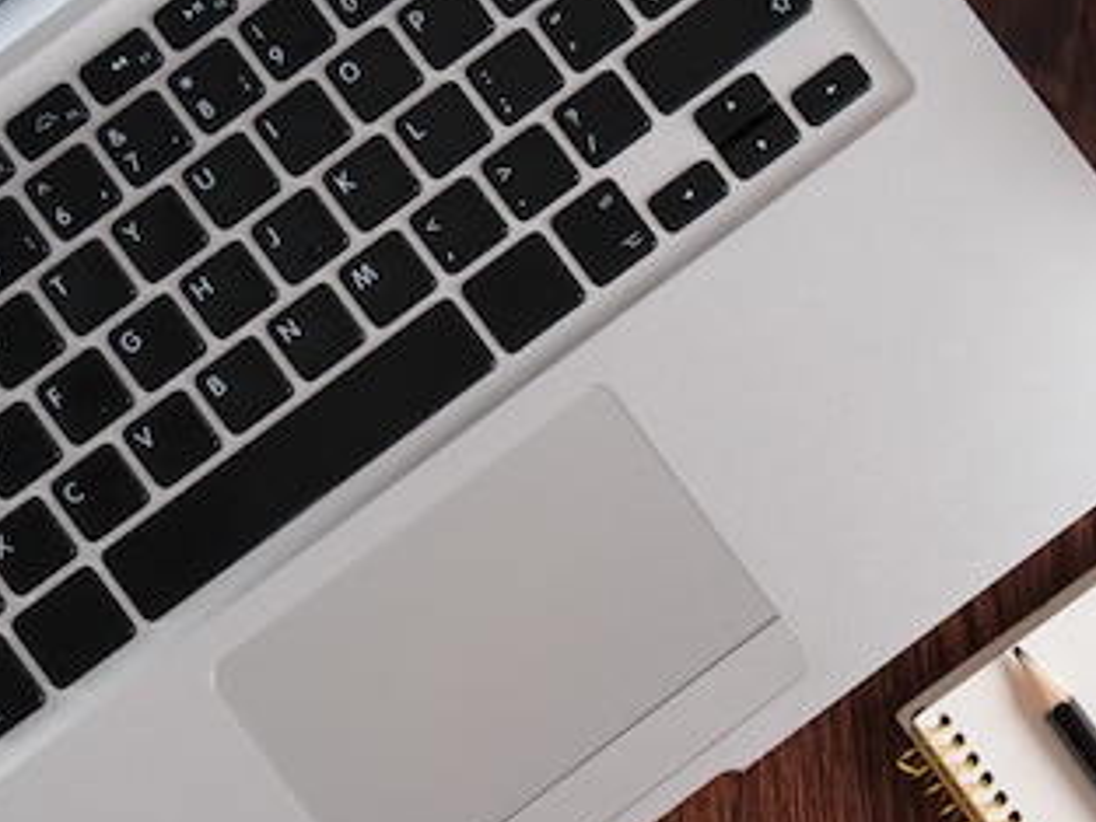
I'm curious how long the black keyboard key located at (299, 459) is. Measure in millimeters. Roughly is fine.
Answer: 92
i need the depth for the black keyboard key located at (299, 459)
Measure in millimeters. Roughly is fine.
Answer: 687
